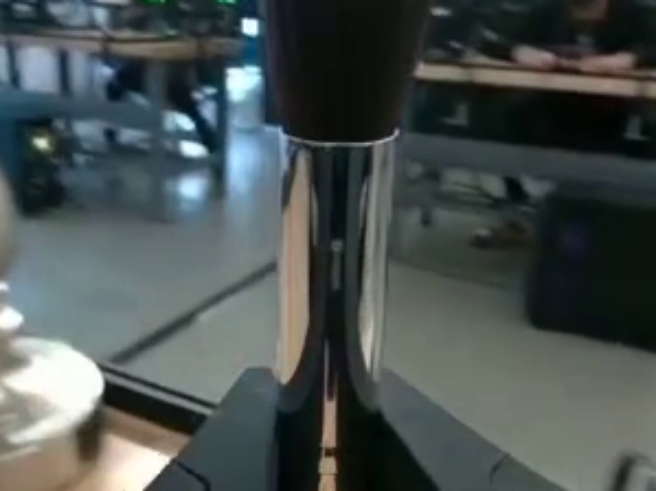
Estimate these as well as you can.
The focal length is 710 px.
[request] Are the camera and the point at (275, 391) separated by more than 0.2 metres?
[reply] no
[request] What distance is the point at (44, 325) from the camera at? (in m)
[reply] approximately 2.3 metres
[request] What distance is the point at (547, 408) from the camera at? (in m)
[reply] approximately 2.1 metres
